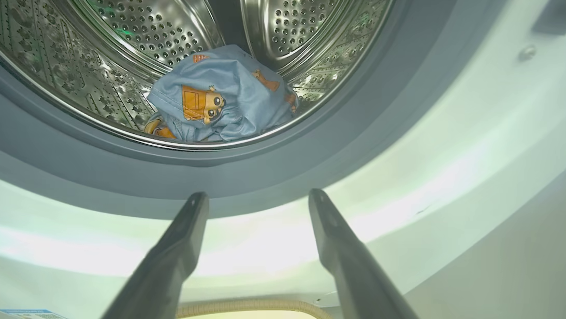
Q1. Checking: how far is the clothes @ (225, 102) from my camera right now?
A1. Maybe 26.1 centimeters.

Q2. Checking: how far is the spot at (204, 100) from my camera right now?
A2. Maybe 26.0 centimeters.

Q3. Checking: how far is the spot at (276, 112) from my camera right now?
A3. Maybe 25.2 centimeters.

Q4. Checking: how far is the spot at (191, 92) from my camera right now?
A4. Maybe 25.5 centimeters.

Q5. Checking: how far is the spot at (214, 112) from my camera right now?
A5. Maybe 26.5 centimeters.

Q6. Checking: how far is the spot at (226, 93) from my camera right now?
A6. Maybe 25.6 centimeters.

